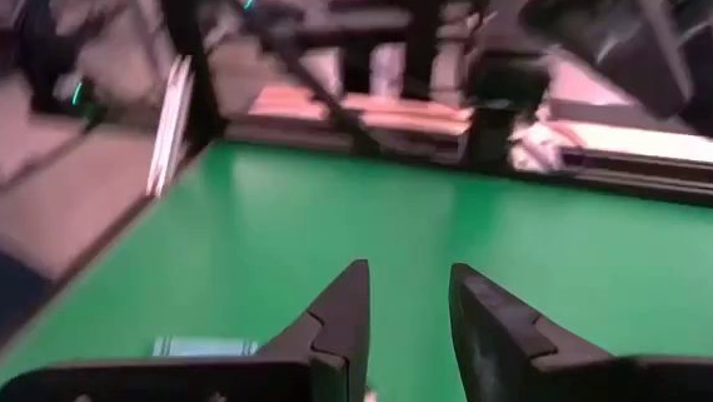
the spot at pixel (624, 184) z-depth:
0.44 metres
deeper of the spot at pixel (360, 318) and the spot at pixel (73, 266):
the spot at pixel (73, 266)
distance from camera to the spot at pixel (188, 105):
0.49 metres
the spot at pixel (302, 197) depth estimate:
0.45 metres
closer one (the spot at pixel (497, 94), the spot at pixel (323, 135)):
the spot at pixel (497, 94)
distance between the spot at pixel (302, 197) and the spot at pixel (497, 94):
0.24 metres
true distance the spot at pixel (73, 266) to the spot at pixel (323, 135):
0.30 metres
